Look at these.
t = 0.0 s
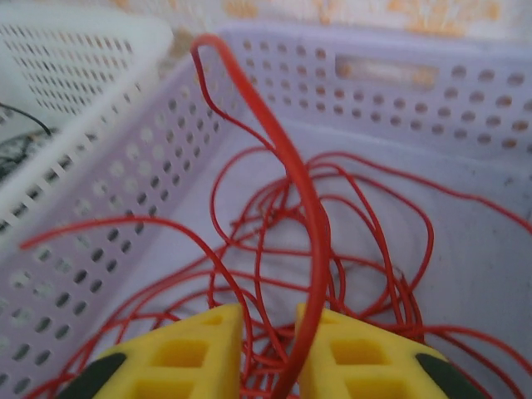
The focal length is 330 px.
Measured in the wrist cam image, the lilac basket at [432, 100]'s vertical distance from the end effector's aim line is 0.036 metres up.
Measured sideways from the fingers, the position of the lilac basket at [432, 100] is 0.109 metres to the right.
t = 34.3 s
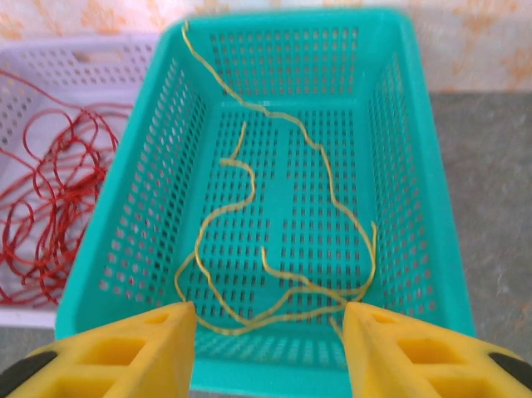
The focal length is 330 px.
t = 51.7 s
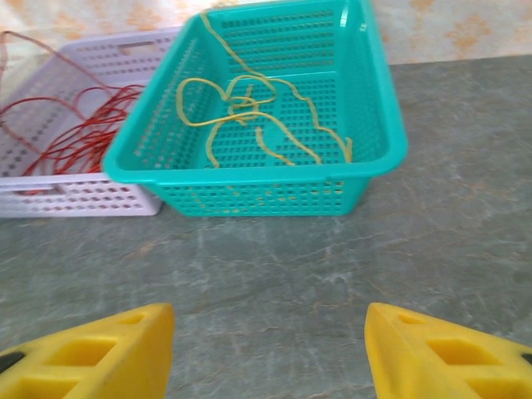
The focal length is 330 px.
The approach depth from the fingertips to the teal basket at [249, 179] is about 0.164 metres.
